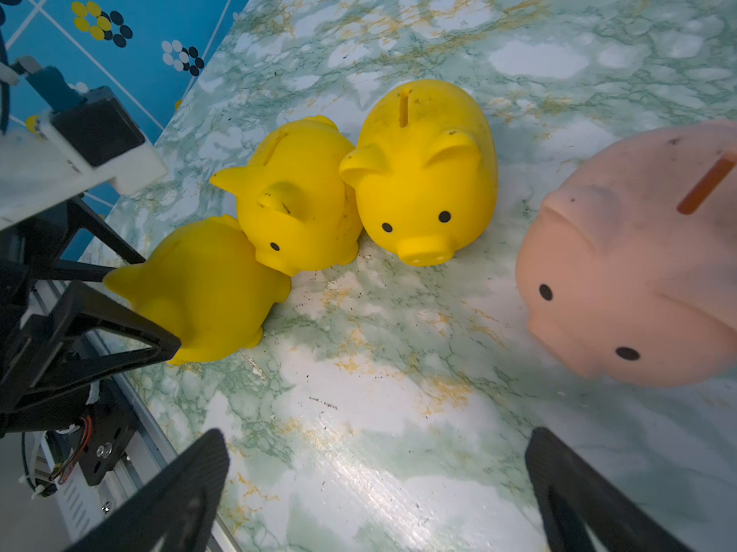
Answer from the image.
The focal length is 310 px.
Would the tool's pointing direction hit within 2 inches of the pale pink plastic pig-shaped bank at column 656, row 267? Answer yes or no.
no
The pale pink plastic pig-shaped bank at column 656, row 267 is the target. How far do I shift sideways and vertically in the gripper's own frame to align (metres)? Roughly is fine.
The in-plane displacement from the gripper axis to the pale pink plastic pig-shaped bank at column 656, row 267 amounts to 0.10 metres right and 0.04 metres up.
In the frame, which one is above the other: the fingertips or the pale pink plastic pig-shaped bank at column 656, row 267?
The pale pink plastic pig-shaped bank at column 656, row 267 appears above the fingertips in the frame.
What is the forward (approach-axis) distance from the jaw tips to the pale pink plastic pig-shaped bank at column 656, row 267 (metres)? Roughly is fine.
The pale pink plastic pig-shaped bank at column 656, row 267 is 0.04 metres ahead.
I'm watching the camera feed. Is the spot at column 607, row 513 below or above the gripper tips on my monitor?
In the picture, the spot at column 607, row 513 is below the gripper tips.
